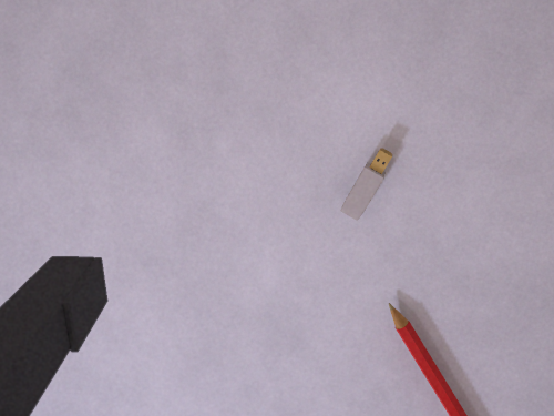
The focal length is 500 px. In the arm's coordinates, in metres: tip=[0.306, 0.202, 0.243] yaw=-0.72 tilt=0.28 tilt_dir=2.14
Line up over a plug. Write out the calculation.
Plug: at (366, 185)
Where the gripper would land: (404, 115)
Error right in the image ~ -0.017 m
Error up in the image ~ -0.039 m
Image right, in the arm's axes = (cos(yaw), sin(yaw)) = (cos(-0.72), sin(-0.72)) = (0.752, -0.659)
Image up, in the arm's axes = (-sin(yaw), cos(yaw)) = (0.659, 0.752)
Move = error right * image right + error up * image up = -0.017 * (0.752, -0.659) + (-0.039) * (0.659, 0.752) = (-0.038, -0.018) m
Target = tip + move = (0.306, 0.202) + (-0.038, -0.018) = (0.268, 0.184) m
Distance to move = sqrt((-0.038)**2 + (-0.018)**2) = 0.042 m
Lined up before moving (within 0.02 m)? 0.042 >= 0.02, so no
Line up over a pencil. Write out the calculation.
Pencil: at (434, 377)
Where the gripper would land: (404, 115)
Error right in the image ~ 0.031 m
Error up in the image ~ -0.159 m
Image right, in the arm's axes = (cos(yaw), sin(yaw)) = (cos(-0.72), sin(-0.72)) = (0.752, -0.659)
Image up, in the arm's axes = (-sin(yaw), cos(yaw)) = (0.659, 0.752)
Move = error right * image right + error up * image up = 0.031 * (0.752, -0.659) + (-0.159) * (0.659, 0.752) = (-0.081, -0.140) m
Target = tip + move = (0.306, 0.202) + (-0.081, -0.140) = (0.225, 0.062) m
Distance to move = sqrt((-0.081)**2 + (-0.140)**2) = 0.162 m
Lined up before moving (within 0.02 m)? 0.162 >= 0.02, so no
